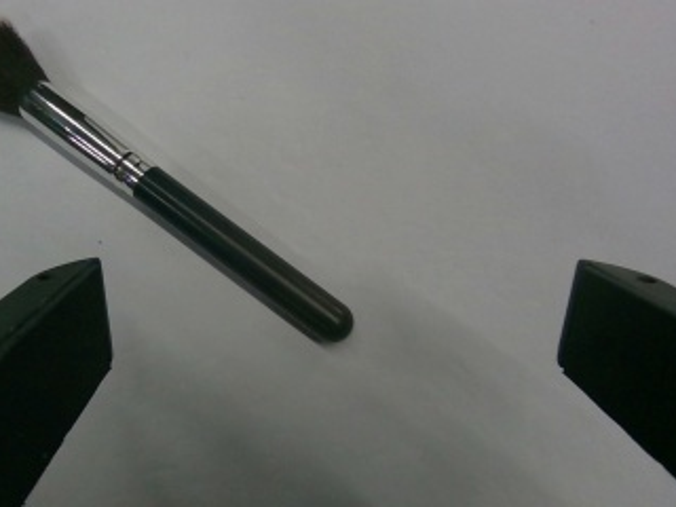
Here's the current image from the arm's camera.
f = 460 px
The span of the black handle from edge to edge is 0.013 m.
The breadth of the silver ferrule is about 0.012 m.
Judging from the image, the black handle is about 0.075 m long.
Looking through the camera, the silver ferrule is about 0.140 m away.
The black handle is at a depth of 0.130 m.
